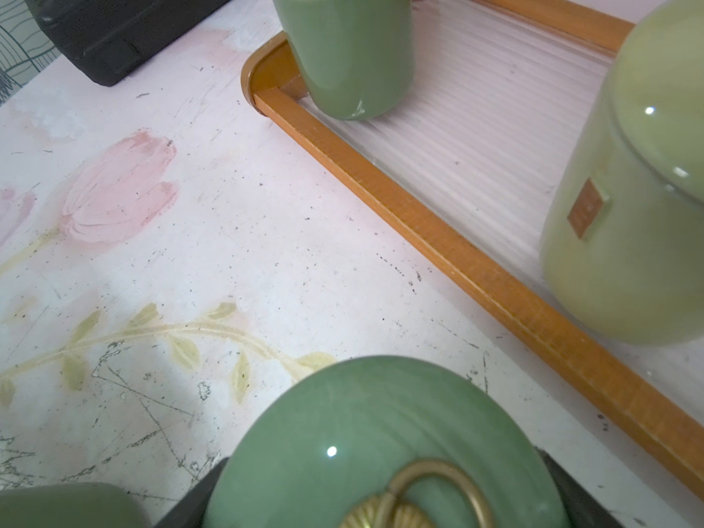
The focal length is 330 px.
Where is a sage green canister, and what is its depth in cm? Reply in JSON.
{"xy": [350, 39], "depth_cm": 17.1}
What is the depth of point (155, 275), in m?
0.225
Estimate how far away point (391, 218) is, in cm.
17.8
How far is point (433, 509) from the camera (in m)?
0.063
